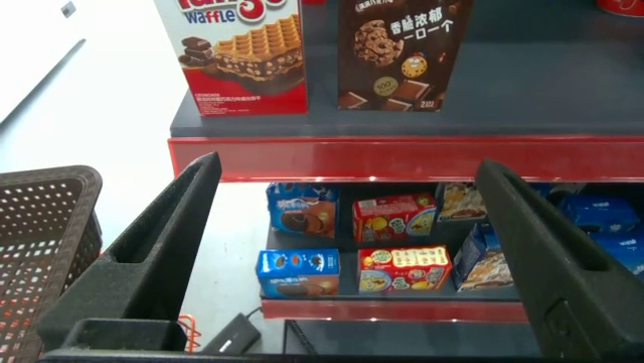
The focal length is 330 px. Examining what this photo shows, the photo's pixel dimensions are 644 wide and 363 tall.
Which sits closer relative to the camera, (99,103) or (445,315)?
(445,315)

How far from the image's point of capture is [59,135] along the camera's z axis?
1.803 metres

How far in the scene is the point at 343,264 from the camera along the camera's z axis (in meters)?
0.639

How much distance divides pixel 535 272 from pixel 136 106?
2.236 meters

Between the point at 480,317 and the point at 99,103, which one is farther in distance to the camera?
the point at 99,103

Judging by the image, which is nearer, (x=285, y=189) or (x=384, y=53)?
(x=384, y=53)

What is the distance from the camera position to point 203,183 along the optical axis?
111 mm

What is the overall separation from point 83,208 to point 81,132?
1.870m

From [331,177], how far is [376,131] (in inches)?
2.26

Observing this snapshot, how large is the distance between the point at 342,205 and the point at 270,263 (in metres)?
0.206

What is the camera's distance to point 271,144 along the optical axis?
11.48 inches

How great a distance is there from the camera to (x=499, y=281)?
577 mm

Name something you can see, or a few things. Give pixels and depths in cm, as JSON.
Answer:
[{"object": "red-and-white wafer box", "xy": [242, 55], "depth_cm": 25.9}, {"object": "brown cookie box", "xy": [404, 55], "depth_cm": 25.3}]

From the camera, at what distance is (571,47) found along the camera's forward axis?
0.353 meters

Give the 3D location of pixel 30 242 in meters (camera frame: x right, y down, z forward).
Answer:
(-0.391, 0.076, 0.434)

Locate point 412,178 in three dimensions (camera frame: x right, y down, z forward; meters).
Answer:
(0.081, -0.006, 0.294)

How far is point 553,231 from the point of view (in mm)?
91

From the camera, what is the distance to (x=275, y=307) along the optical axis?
61.8 centimetres
